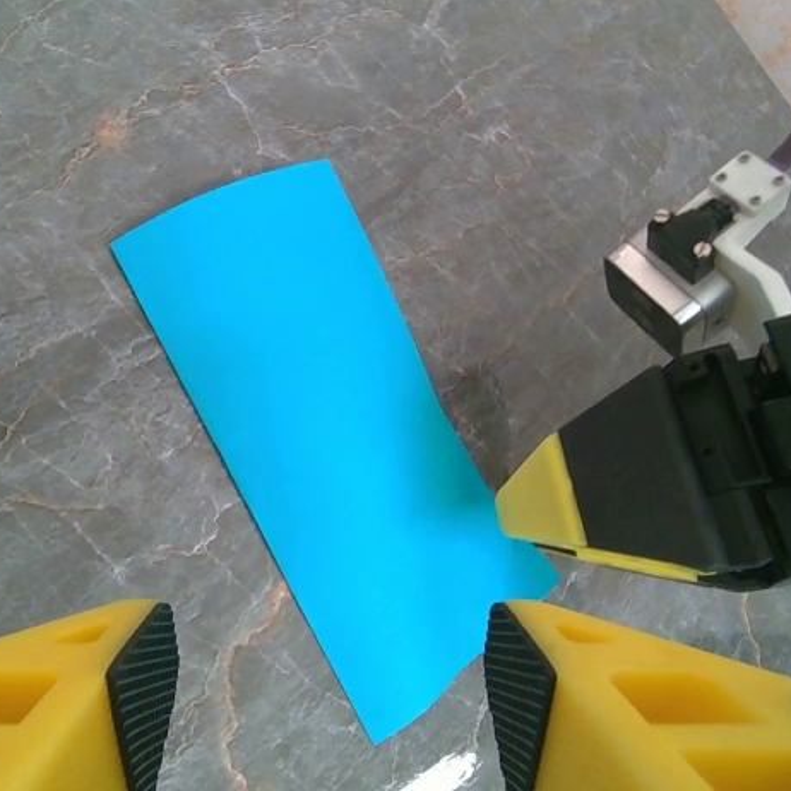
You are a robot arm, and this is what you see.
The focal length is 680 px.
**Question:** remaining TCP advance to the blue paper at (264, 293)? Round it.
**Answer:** 18 cm

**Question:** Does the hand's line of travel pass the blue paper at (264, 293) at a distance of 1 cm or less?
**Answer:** nope

